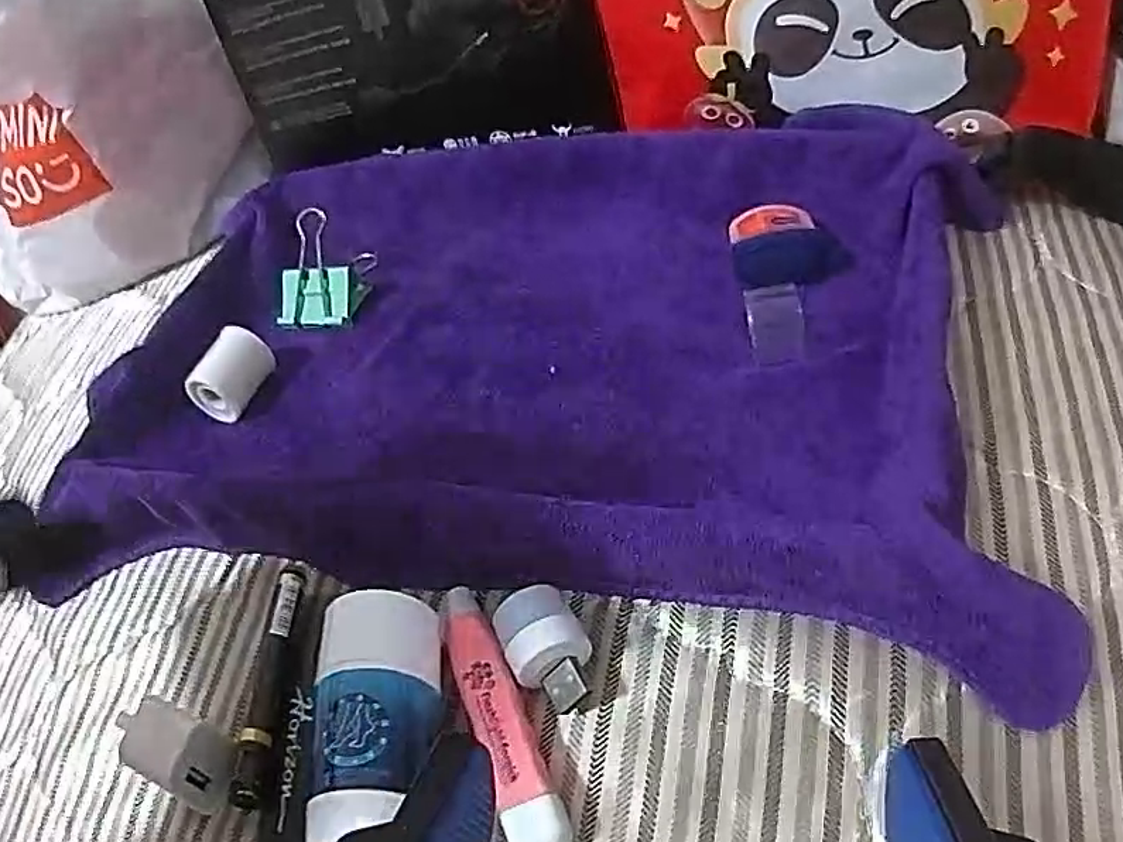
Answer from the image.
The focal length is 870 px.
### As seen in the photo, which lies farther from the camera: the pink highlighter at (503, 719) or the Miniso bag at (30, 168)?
Farther: the Miniso bag

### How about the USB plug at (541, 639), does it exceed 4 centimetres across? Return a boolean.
false

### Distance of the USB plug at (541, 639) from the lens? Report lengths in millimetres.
Estimated at 231 millimetres.

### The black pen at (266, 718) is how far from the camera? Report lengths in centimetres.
The camera is 23.3 centimetres from the black pen at (266, 718).

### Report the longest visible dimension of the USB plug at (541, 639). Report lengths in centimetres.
close to 3.6 centimetres

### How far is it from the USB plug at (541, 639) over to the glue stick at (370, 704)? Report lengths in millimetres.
50 millimetres

